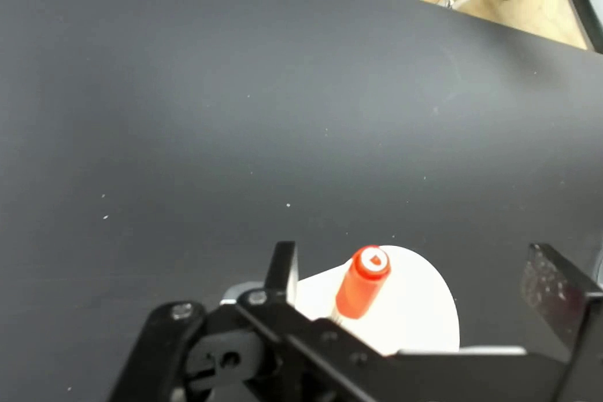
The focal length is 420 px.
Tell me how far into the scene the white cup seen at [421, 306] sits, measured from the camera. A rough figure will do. 23cm
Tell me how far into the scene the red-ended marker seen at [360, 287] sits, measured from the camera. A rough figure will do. 19cm
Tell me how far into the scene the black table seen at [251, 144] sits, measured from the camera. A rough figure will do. 31cm
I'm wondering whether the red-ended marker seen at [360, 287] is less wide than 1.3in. yes
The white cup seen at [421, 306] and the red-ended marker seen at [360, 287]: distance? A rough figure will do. 5cm
